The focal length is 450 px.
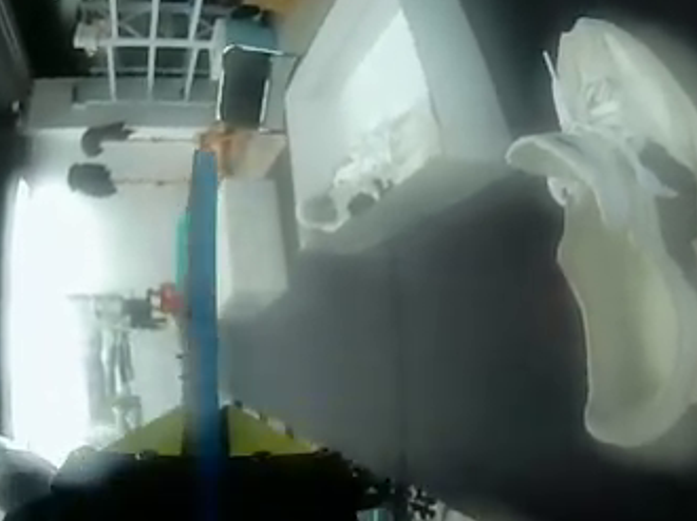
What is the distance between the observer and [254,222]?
3.576 feet

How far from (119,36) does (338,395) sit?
3.872 m

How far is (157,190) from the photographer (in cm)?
422.3

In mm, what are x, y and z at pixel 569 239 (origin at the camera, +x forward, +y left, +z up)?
(249, -137, 11)

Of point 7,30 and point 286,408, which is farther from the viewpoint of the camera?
point 7,30

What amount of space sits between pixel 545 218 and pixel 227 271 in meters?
0.812

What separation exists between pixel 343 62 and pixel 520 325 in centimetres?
46.8

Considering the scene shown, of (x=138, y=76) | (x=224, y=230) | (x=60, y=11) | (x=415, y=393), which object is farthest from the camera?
(x=138, y=76)

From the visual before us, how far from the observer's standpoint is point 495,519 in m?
0.419

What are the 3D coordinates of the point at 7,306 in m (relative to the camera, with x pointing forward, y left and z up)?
(3.317, 3.185, -0.493)

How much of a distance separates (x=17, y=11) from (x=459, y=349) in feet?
15.984

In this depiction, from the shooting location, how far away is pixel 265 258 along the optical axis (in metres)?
1.073

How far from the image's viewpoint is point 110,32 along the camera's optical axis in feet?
10.396

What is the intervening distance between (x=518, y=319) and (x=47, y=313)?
430.6 centimetres

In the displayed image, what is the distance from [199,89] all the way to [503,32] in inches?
190.02

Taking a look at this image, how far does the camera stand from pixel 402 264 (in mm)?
622

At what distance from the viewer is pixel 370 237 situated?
63.0 centimetres

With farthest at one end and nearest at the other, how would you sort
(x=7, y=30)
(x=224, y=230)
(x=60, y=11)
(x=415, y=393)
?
(x=60, y=11) → (x=7, y=30) → (x=224, y=230) → (x=415, y=393)

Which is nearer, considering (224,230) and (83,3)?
(224,230)

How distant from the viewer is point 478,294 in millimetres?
480

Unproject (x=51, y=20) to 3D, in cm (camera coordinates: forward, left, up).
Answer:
(351.5, 302.3, 267.6)

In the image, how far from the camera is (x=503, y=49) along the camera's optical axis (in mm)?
412
